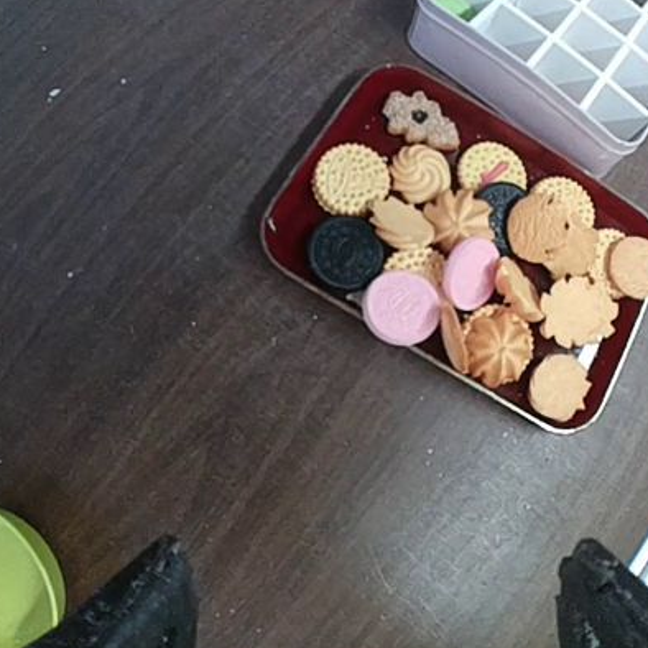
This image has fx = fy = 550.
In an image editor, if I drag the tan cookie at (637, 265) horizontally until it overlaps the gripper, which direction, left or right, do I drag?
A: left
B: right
A
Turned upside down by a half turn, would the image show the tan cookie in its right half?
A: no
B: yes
A
